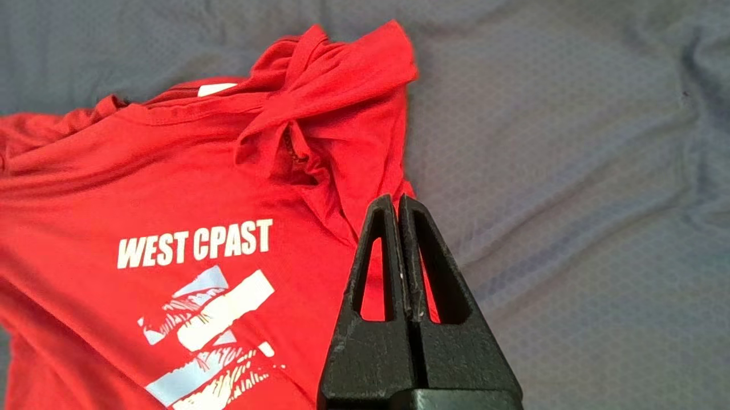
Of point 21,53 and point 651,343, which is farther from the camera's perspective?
point 21,53

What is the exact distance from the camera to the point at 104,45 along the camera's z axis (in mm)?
342

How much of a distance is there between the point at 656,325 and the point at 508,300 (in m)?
0.095

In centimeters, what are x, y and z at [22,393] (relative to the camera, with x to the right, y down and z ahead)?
(-29.4, 16.1, 31.4)

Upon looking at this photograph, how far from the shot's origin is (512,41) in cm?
27.7

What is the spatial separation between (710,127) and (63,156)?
50.3 centimetres

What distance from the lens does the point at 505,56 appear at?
27.7cm

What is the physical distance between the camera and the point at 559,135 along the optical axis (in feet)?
0.869

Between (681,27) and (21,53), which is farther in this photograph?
(21,53)

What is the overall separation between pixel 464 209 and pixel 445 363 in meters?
0.210

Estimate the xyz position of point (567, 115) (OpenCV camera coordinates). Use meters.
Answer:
(0.148, -0.066, 0.266)

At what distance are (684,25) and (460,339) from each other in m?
0.317

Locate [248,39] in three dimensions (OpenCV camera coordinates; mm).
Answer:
(-100, -144, 312)

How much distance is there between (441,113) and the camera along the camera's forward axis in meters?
0.281

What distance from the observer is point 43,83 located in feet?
1.153

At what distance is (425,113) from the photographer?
28.3cm

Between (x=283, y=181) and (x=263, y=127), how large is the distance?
0.198 ft

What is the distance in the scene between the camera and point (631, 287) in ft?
0.805

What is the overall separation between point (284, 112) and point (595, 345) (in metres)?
0.262

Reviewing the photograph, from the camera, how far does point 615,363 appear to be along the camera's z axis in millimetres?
241

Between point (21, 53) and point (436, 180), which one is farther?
point (21, 53)
